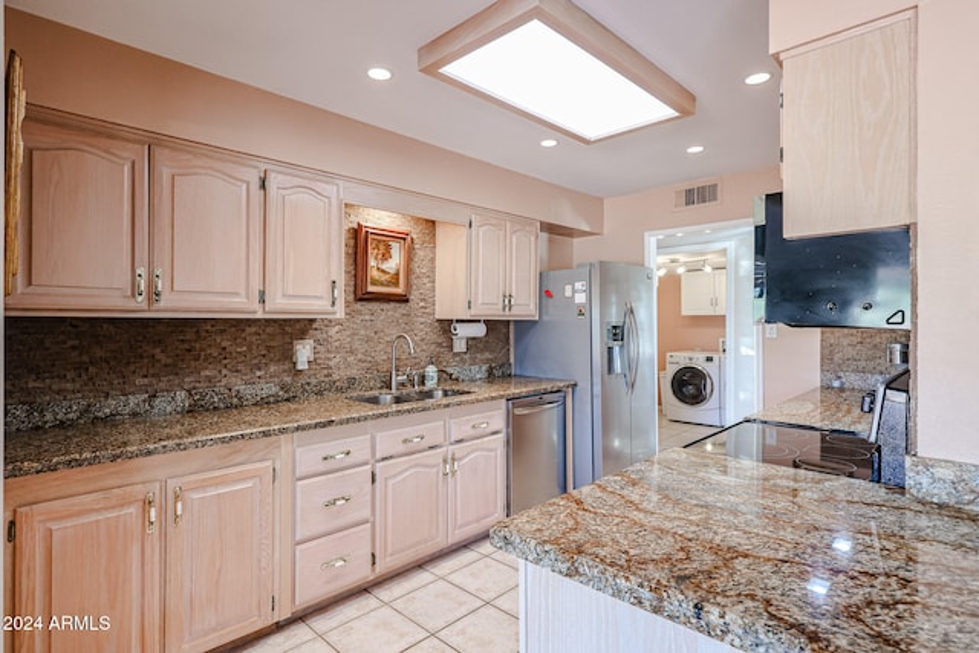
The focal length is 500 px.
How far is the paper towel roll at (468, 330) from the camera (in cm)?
366.3
